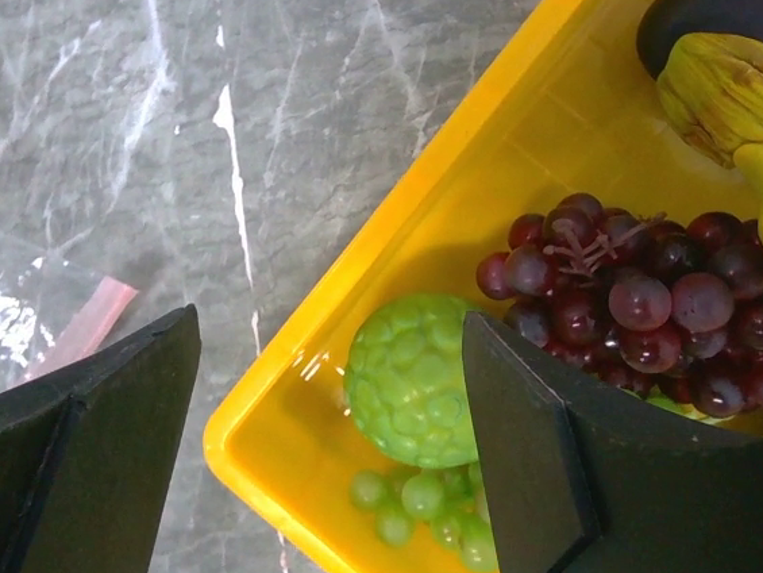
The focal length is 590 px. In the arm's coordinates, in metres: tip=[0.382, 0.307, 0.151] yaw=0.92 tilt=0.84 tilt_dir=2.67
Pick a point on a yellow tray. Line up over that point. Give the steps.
Yellow tray: at (555, 130)
Going straight down, the gripper lands at: (400, 274)
Error right in the picture ≈ 0.071 m
Error up in the picture ≈ 0.068 m
Picture right, in the arm's axes = (cos(yaw), sin(yaw)) = (cos(0.92), sin(0.92)) = (0.606, 0.796)
Picture up, in the arm's axes = (-sin(yaw), cos(yaw)) = (-0.796, 0.606)
Move = error right × picture right + error up × picture up = 0.071 × (0.606, 0.796) + 0.068 × (-0.796, 0.606) = (-0.011, 0.098) m
Target = tip + move = (0.382, 0.307) + (-0.011, 0.098) = (0.371, 0.405) m
Distance to move = √((-0.011)² + 0.098²) = 0.099 m
Lined up to begin with (within 0.02 m)? 0.099 ≥ 0.02, so no
